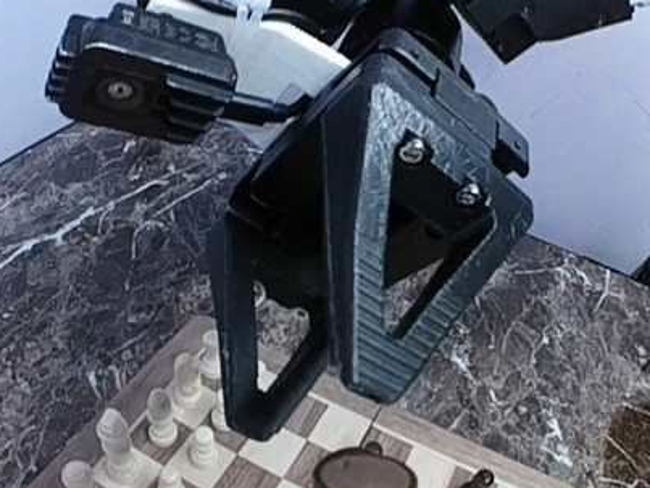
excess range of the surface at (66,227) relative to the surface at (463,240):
0.315 m.
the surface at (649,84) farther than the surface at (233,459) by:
0.224 m.
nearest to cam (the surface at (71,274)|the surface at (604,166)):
The surface at (71,274).
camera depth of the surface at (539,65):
0.560 m.
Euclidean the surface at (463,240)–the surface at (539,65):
0.493 m.
